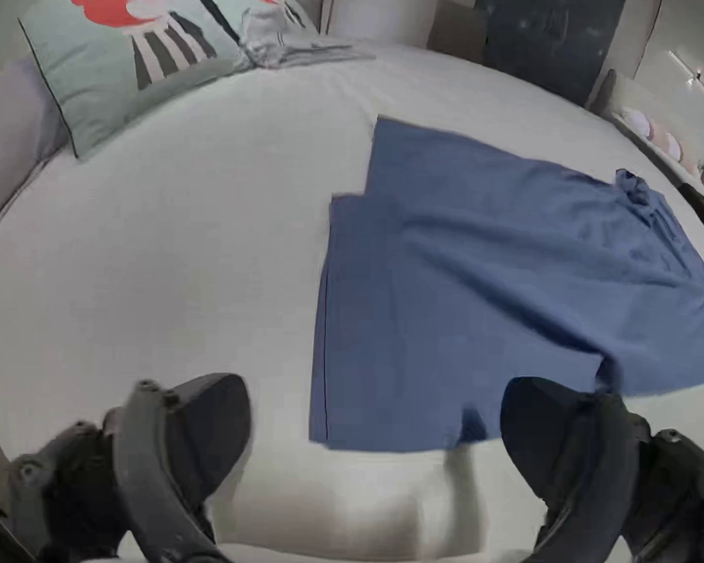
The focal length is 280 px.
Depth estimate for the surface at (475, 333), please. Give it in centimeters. 16 centimeters
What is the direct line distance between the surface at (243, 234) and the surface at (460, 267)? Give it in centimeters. 15 centimeters
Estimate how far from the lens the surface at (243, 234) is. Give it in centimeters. 19 centimeters
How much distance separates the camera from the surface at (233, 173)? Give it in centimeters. 23 centimeters
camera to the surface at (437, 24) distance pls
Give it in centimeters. 119 centimeters
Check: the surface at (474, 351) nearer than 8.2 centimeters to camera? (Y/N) N
